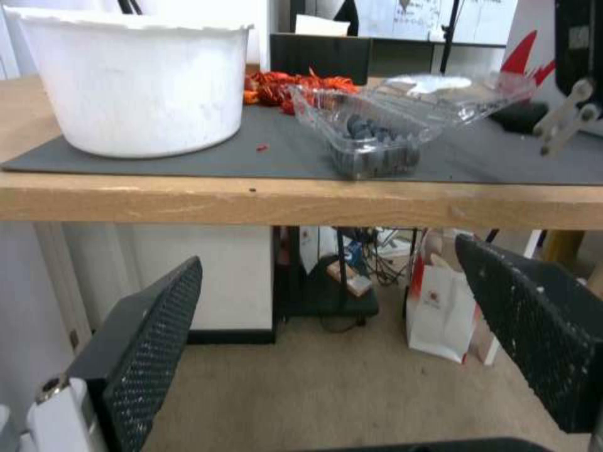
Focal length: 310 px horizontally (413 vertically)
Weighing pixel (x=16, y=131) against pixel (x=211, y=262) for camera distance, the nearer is pixel (x=16, y=131).
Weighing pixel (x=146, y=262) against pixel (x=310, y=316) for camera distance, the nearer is pixel (x=146, y=262).
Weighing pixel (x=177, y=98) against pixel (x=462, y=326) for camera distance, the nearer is pixel (x=177, y=98).
